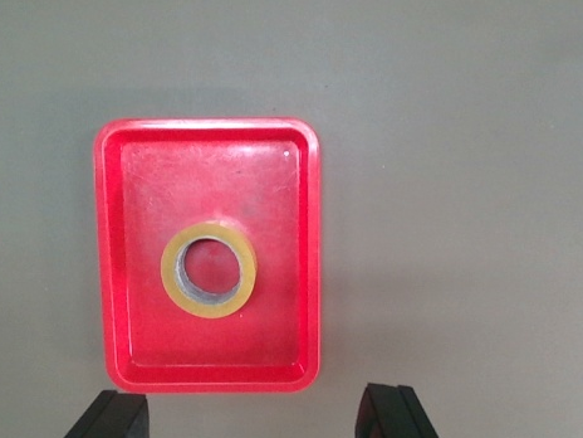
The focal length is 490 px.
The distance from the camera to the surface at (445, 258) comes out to 61cm.
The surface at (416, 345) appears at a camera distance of 62cm.
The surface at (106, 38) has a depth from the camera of 59cm.
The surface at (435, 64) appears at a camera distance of 59cm.
